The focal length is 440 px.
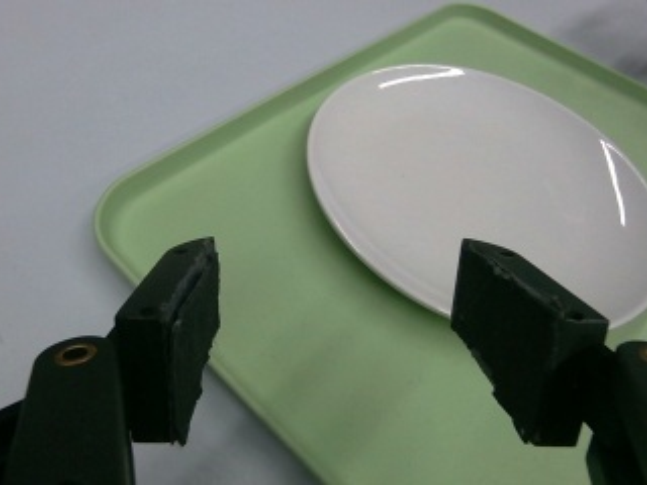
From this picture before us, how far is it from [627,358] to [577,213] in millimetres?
241

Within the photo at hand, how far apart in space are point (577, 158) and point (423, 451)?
215 millimetres

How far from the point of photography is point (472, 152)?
0.295m

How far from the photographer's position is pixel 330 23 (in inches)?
14.56

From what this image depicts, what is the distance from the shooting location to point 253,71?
31.3 centimetres

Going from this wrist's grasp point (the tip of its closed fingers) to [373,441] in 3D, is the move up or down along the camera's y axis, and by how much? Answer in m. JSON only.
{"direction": "down", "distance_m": 0.073}

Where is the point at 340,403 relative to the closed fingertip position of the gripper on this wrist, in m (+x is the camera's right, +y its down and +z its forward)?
(0.004, 0.060, 0.071)

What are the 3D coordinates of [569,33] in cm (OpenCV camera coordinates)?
(22.9, -19.6, 42.1)

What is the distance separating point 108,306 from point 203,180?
84 millimetres

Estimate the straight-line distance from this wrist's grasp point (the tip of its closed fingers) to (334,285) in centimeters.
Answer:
10.4

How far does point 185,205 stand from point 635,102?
0.355 meters

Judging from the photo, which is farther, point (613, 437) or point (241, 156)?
point (241, 156)

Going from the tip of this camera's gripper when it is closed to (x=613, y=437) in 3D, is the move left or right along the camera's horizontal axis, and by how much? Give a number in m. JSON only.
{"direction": "right", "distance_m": 0.039}

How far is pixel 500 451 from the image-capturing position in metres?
0.186

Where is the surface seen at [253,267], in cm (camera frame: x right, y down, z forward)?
(-3.4, 1.2, 21.3)

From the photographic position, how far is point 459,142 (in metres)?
0.299

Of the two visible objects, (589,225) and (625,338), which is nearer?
(625,338)

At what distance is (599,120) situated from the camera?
340 millimetres

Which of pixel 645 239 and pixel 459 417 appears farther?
pixel 645 239

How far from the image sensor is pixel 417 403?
19.1cm

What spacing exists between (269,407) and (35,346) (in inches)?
3.99

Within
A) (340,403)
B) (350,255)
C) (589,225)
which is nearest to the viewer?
(340,403)

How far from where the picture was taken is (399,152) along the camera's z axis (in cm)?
28.2

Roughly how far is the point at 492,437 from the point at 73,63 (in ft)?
1.076

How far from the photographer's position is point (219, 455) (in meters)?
0.164

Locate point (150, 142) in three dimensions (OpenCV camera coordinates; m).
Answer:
(-0.103, -0.059, 0.254)

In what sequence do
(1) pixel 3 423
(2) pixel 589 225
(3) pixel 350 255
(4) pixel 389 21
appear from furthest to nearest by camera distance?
(4) pixel 389 21 → (2) pixel 589 225 → (3) pixel 350 255 → (1) pixel 3 423
